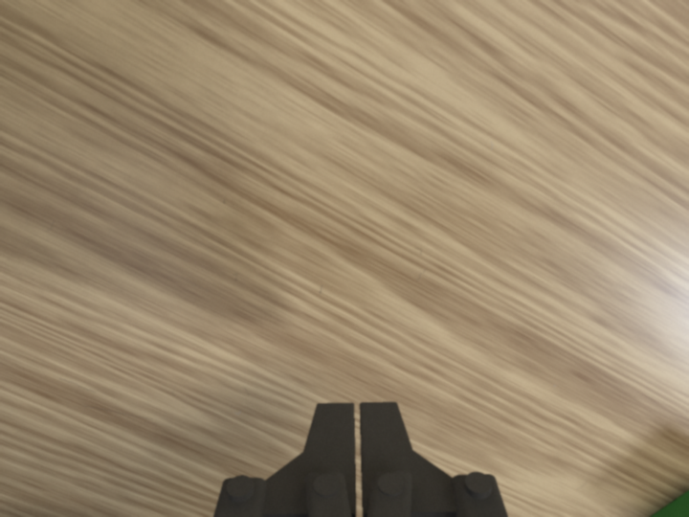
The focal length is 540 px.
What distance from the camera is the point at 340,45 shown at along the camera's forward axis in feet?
0.362

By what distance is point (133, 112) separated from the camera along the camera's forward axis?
11.6 cm

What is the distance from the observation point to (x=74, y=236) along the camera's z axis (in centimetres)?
12.8

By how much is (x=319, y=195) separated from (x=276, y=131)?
1.7 centimetres

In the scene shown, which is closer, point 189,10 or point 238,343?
point 189,10

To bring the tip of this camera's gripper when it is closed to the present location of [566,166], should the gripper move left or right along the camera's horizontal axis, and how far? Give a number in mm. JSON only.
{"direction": "right", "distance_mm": 47}

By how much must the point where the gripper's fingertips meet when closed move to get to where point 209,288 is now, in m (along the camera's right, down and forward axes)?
(-0.037, -0.029, 0.016)

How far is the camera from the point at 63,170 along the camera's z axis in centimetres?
12.2

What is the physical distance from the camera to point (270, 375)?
145 mm

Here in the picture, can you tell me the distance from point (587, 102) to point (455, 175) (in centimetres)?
3.1

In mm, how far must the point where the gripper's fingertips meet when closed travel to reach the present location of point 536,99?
80

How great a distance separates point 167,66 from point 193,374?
0.260 feet

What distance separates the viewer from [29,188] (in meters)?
0.123

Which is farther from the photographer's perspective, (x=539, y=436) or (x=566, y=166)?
(x=539, y=436)

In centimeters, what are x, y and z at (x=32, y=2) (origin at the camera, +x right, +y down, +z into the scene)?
(-6.3, -5.1, 10.7)

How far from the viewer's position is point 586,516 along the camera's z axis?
0.168 meters

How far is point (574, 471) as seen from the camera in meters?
0.160

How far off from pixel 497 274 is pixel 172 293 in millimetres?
81

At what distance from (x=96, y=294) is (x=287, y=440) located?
67 millimetres

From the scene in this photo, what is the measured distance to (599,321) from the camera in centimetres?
13.8

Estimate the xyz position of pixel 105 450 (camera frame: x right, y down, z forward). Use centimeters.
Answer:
(-7.0, 5.6, 15.7)

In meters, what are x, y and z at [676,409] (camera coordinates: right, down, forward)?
(0.093, 0.042, 0.150)

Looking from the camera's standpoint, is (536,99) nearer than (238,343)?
Yes

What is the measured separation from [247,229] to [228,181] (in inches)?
0.48
